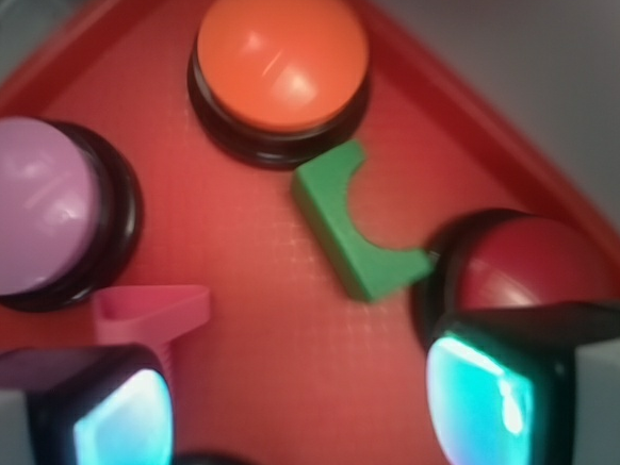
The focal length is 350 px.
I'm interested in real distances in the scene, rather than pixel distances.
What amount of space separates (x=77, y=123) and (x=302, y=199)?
0.114m

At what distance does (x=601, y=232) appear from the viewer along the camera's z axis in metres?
0.162

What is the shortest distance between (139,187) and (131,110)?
1.54 inches

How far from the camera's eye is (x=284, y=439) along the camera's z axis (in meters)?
0.151

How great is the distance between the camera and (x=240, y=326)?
155mm

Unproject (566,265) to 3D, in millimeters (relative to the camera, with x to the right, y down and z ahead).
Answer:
(105, 13, 139)

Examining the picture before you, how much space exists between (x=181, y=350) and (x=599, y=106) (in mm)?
269

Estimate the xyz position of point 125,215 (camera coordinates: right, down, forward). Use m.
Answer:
(-0.078, -0.007, 0.145)

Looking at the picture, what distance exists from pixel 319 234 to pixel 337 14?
0.093 metres

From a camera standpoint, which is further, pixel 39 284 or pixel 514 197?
pixel 514 197

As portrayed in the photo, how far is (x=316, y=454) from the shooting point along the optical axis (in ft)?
0.496

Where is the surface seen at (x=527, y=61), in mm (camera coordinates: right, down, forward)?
(126, -99, 196)

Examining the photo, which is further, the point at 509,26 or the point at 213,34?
the point at 509,26

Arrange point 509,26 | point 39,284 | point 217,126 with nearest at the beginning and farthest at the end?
1. point 39,284
2. point 217,126
3. point 509,26

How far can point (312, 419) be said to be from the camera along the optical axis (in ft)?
0.503

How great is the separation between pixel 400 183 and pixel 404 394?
0.100 m

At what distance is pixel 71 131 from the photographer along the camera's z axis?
0.140 m

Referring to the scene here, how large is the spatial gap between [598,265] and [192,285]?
6.98 inches

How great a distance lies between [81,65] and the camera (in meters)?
0.162

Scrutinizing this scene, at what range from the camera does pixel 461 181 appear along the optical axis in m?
0.177

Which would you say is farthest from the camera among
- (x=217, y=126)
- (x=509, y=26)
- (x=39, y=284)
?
(x=509, y=26)

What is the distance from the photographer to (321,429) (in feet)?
0.502
